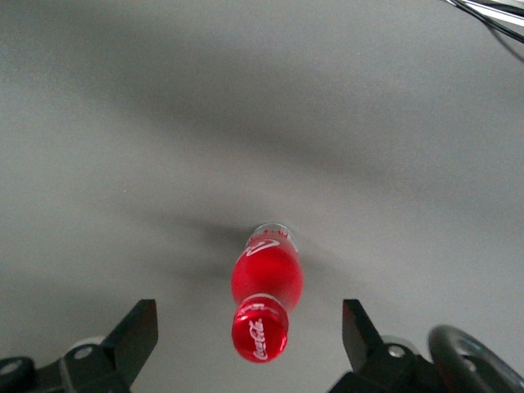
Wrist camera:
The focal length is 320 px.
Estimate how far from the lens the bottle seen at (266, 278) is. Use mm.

Around 185 millimeters.

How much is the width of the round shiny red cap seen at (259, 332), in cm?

That'd be about 2.5 centimeters.

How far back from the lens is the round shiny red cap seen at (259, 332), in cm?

Roughly 14.1 centimeters from the viewpoint.

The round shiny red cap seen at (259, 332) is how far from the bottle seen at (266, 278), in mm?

approx 46 millimeters

